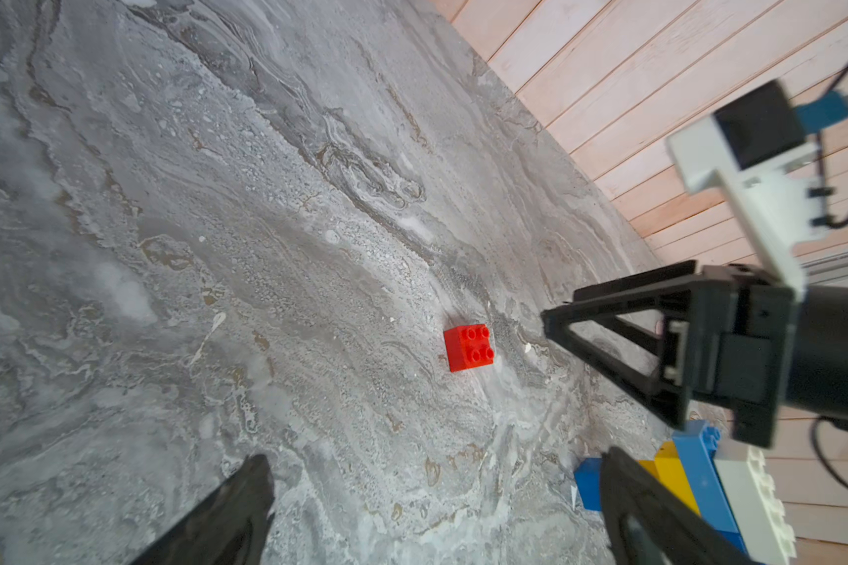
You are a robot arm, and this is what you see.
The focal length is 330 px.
is the red brick over 20mm wide
=> yes
